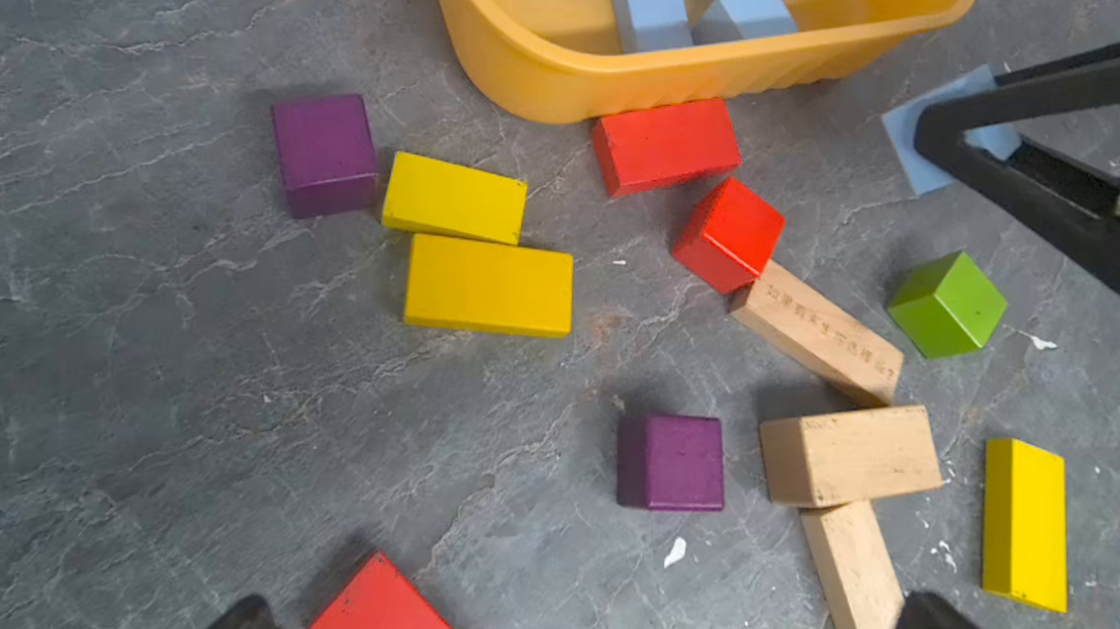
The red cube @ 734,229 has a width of 1.3 inches.
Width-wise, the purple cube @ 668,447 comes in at 1.4 inches.
